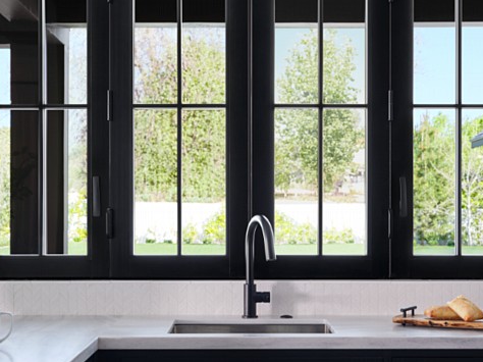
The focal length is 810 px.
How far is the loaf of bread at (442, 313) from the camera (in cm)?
283.8
